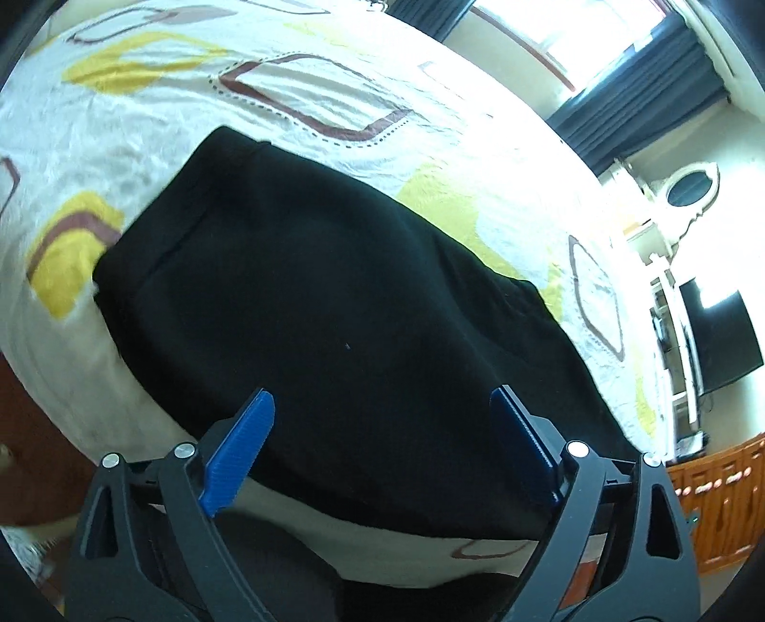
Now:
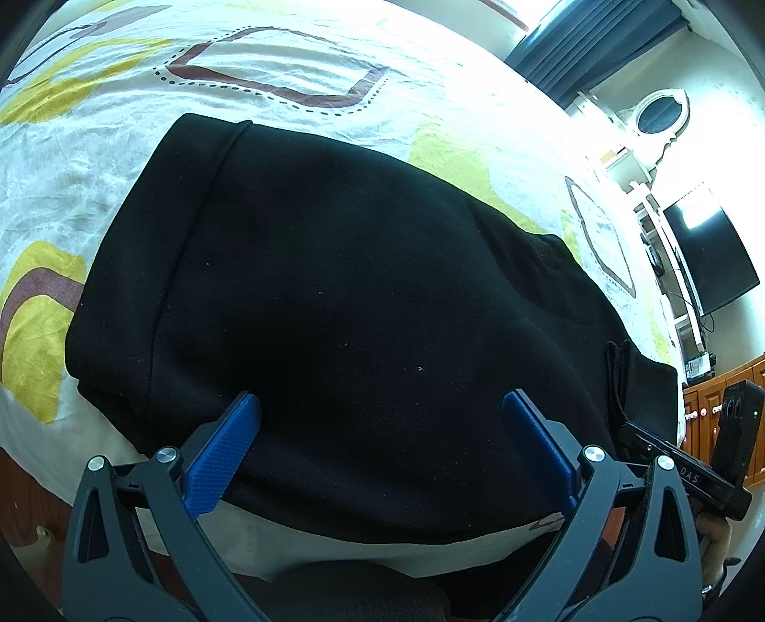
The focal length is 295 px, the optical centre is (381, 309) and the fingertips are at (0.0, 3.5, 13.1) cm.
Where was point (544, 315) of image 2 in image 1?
[497, 349]
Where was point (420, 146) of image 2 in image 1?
[413, 184]
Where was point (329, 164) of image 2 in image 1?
[319, 185]
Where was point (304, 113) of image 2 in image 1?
[320, 141]
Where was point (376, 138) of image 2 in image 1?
[374, 172]
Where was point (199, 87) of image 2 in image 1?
[241, 102]
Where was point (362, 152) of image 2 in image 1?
[352, 179]
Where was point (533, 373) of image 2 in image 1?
[476, 401]
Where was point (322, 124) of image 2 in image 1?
[331, 153]
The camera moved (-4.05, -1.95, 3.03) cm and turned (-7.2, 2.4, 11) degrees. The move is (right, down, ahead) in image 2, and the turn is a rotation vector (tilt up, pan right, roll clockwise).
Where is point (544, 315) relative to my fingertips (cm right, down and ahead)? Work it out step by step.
In image 1: (497, 349)
Lens distortion: too large to triangulate
Depth ≈ 21.1 cm
Right of the camera ≈ 13.1 cm
Down from the camera ≈ 0.4 cm
From the fingertips = (right, down, depth) - fingertips = (13.1, 0.4, 21.1) - (0.0, 3.5, 13.1) = (13.1, -3.1, 8.0) cm
Between the fingers? no
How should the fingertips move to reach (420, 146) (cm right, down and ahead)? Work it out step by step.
In image 1: (413, 184)
Lens distortion: too large to triangulate
Depth ≈ 23.2 cm
Right of the camera ≈ 3.4 cm
Down from the camera ≈ -14.5 cm
From the fingertips = (right, down, depth) - fingertips = (3.4, -14.5, 23.2) - (0.0, 3.5, 13.1) = (3.4, -18.0, 10.1) cm
Between the fingers? no
